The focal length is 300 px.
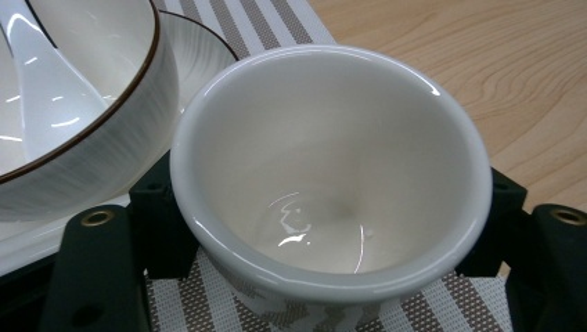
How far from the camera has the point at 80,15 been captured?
14.2 cm

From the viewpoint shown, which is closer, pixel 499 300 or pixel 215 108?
pixel 215 108

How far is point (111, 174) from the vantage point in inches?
4.27

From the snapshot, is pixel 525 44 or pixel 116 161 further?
pixel 525 44

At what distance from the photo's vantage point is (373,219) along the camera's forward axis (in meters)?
0.12

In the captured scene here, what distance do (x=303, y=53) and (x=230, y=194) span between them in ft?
0.18

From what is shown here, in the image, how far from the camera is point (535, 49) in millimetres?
204

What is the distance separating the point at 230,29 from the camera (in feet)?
0.74

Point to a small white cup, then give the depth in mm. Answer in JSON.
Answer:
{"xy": [332, 172], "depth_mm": 129}

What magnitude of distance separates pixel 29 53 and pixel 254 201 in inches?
4.85

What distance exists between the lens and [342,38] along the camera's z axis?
217 millimetres

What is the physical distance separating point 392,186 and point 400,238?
0.02m

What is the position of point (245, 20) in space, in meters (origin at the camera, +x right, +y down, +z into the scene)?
(-0.037, -0.113, 0.231)

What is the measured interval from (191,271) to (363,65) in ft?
0.39

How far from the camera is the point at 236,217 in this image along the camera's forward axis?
0.12m

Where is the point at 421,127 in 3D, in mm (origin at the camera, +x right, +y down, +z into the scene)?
(40, -12, 93)

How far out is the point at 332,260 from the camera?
124 mm

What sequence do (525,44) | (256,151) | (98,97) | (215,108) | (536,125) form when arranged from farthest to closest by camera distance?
(525,44), (536,125), (98,97), (256,151), (215,108)
